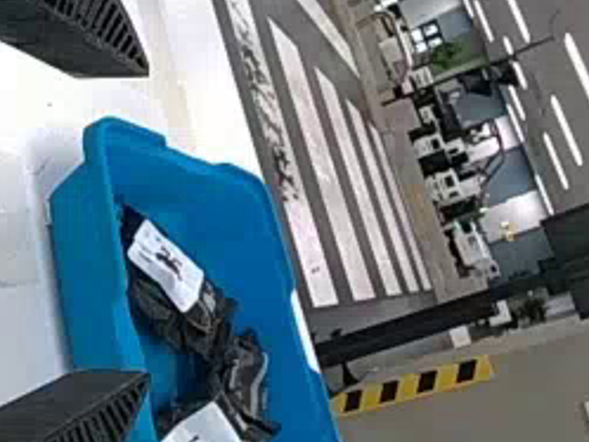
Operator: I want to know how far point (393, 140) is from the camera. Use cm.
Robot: 754.8 centimeters
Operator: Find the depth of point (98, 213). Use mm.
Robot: 317 millimeters
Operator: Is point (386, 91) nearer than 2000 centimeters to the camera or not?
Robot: yes
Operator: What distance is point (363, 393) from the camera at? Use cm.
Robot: 247.3 centimeters
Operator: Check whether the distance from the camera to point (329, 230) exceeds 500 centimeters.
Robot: no
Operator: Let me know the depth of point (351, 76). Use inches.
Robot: 257.6 inches
